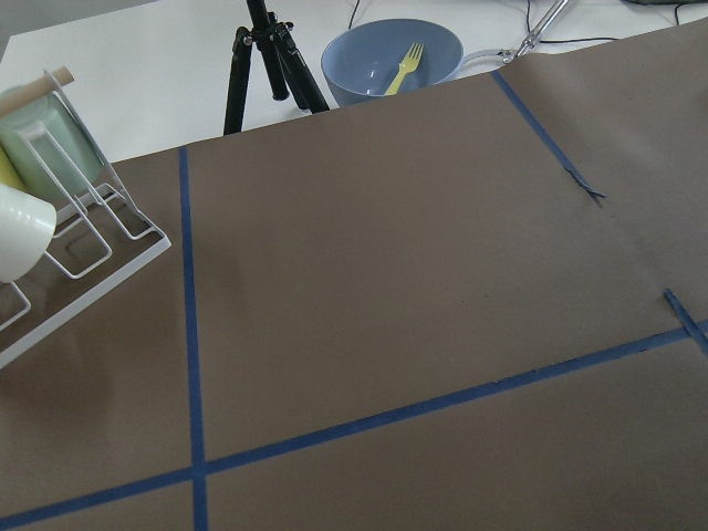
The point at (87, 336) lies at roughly 0.47 metres from the camera.
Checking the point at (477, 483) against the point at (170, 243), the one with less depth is the point at (477, 483).
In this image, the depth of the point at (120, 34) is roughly 1.03 metres.
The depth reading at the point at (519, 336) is 0.42 metres.
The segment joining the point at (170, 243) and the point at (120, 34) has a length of 0.73 metres.
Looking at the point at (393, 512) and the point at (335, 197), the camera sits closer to the point at (393, 512).
